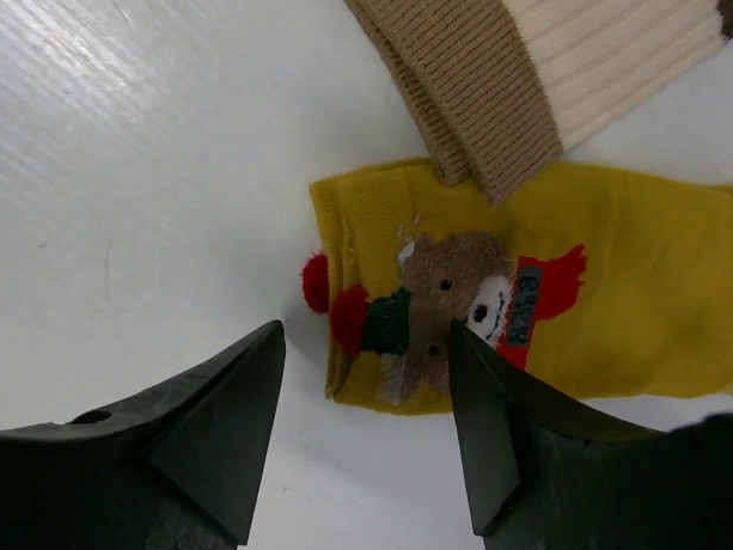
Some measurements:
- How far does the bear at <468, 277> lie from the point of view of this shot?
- 13.8 cm
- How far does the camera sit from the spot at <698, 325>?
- 15.2 cm
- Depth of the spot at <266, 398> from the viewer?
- 12.7 cm
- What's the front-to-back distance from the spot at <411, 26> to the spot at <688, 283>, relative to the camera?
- 4.1 cm
